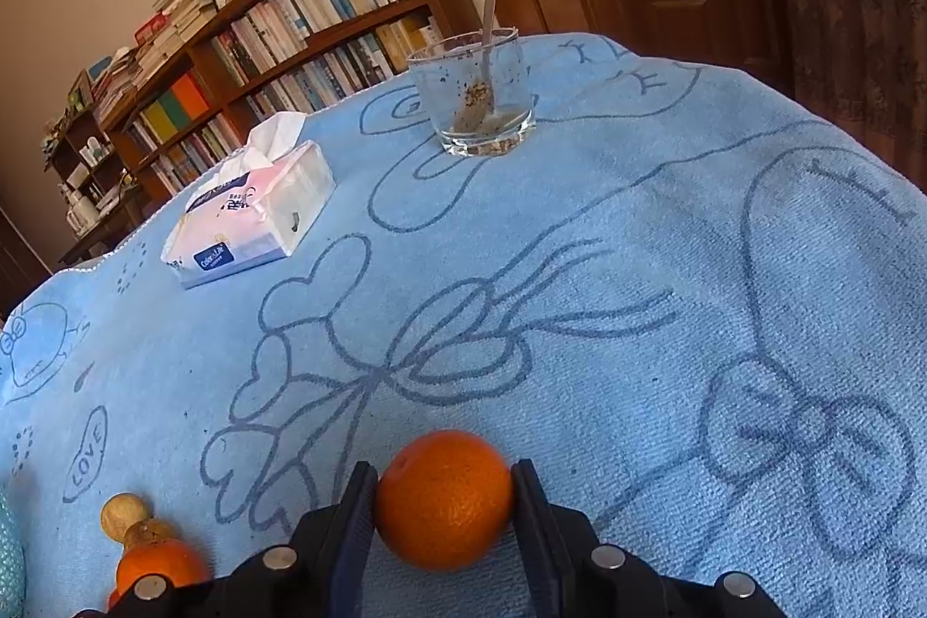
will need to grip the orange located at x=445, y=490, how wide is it ~3.3 cm.
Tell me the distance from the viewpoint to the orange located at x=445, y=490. ~10.3 cm.
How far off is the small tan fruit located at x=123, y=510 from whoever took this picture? ~16.8 cm.
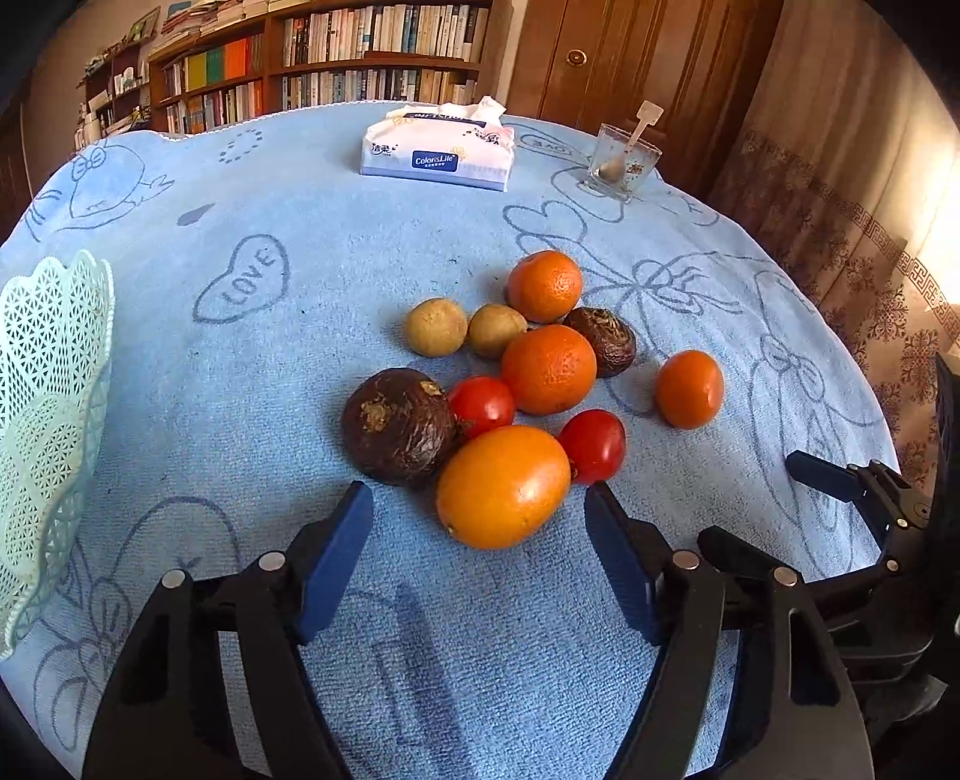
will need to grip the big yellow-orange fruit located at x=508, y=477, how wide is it ~4.4 cm.
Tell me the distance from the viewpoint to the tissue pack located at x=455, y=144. ~25.1 cm.
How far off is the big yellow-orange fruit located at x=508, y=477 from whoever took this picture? ~10.3 cm.
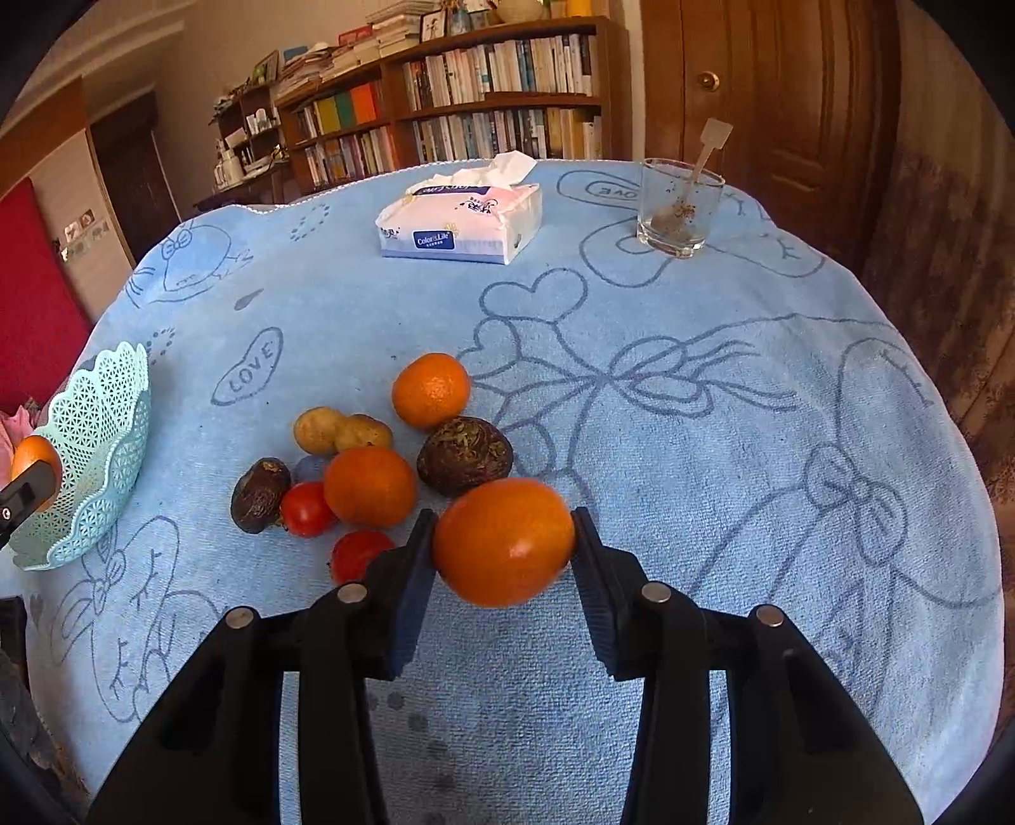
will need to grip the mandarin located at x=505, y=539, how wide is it ~4.0 cm.
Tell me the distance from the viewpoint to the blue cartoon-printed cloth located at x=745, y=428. ~17.8 cm.
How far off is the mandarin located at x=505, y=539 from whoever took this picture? ~9.7 cm.
